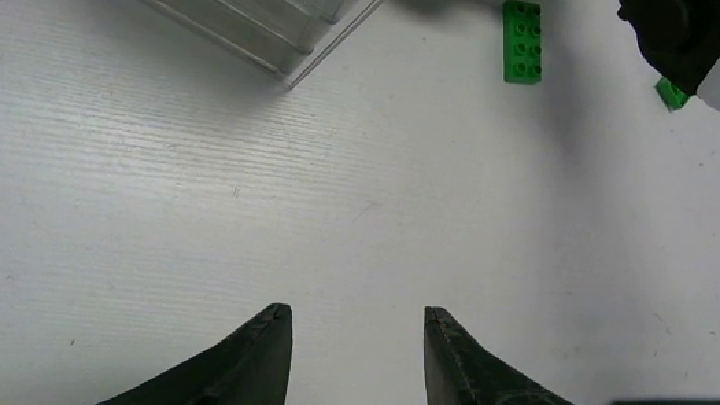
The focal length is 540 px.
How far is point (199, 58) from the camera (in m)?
0.355
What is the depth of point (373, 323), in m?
0.410
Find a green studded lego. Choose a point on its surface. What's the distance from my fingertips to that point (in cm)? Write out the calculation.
Where the fingertips would meet: at (355, 317), depth: about 14.9 cm
Green studded lego: at (524, 69), depth: about 44.0 cm
Ahead = object depth - fingertip depth = 44.0 - 14.9 = 29.1 cm
Right of the fingertips: about 12.8 cm
Down from the fingertips: about -17.0 cm
Total distance = sqrt(ahead^2 + right^2 + down^2) = sqrt(29.1^2 + 12.8^2 + (-17.0)^2) = 36.1 cm
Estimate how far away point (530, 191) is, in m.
0.461
